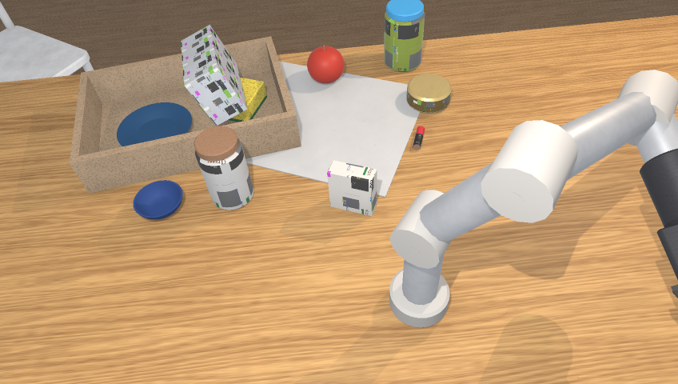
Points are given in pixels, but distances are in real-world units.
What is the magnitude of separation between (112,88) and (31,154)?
19.7 cm

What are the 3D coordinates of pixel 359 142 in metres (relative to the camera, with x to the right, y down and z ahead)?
(0.037, -0.090, 0.938)

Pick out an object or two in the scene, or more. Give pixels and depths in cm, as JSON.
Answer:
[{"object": "jar", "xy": [404, 34], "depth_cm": 100.1}, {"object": "box", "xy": [352, 187], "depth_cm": 78.8}, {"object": "plate", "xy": [153, 123], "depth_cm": 99.5}, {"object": "bowl", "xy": [158, 199], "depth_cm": 87.1}]

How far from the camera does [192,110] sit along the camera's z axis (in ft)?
3.35

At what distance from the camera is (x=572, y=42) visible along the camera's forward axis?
1110 millimetres

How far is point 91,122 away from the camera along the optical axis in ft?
3.12

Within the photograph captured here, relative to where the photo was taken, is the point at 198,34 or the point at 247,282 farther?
the point at 198,34

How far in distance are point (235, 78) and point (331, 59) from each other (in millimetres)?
193

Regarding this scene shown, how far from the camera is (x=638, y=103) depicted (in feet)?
1.80

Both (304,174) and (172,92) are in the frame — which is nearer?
(304,174)

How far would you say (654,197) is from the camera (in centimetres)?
56.1

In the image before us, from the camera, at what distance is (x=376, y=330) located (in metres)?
0.70

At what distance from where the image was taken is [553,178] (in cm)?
41.5

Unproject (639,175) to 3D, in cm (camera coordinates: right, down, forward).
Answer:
(50.1, -2.7, 85.3)

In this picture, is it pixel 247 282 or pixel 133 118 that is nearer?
pixel 247 282

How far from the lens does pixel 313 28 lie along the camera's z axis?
2.60 meters

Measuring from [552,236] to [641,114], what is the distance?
0.929 ft

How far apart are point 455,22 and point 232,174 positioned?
6.894ft
